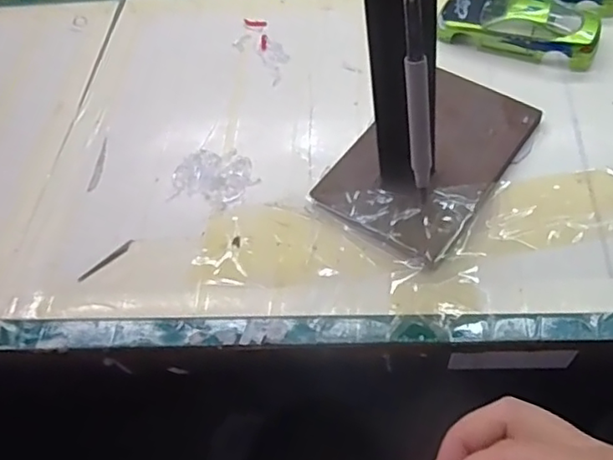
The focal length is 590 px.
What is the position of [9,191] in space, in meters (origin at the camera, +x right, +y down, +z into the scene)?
(-0.212, -0.029, 0.459)

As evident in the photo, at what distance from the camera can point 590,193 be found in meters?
0.377

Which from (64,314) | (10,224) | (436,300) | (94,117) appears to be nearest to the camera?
(436,300)

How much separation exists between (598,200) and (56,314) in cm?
35.7

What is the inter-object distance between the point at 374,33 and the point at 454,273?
156 millimetres

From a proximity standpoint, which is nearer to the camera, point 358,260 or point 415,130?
point 415,130

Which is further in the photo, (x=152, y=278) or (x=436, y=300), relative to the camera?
(x=152, y=278)

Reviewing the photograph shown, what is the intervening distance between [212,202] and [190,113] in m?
0.090

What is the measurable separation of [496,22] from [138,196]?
300mm

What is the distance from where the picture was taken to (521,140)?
15.74 inches

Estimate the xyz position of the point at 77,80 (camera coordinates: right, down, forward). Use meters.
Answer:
(-0.190, -0.126, 0.516)

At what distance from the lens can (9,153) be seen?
1.580 feet

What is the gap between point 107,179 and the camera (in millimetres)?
452

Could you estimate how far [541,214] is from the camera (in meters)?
0.375

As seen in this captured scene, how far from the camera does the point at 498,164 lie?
394mm

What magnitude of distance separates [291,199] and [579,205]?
0.645 feet

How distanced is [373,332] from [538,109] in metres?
0.204

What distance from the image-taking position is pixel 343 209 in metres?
0.394

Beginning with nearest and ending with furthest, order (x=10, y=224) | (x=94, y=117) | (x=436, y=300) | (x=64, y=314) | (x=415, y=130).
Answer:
(x=415, y=130) < (x=436, y=300) < (x=64, y=314) < (x=10, y=224) < (x=94, y=117)

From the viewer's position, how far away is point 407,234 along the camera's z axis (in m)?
0.373

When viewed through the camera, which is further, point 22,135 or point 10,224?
point 22,135

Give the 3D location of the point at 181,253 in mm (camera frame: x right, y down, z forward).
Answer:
(-81, 14, 408)

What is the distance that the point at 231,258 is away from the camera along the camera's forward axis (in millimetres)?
401
